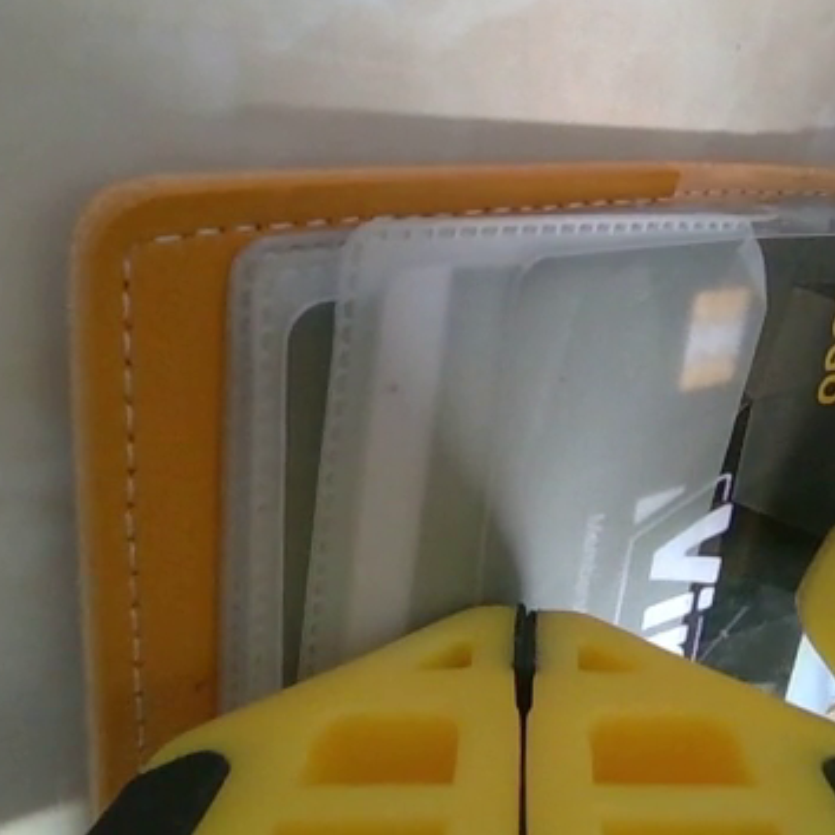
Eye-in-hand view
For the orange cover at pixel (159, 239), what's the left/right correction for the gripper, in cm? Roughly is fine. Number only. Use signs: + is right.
-3
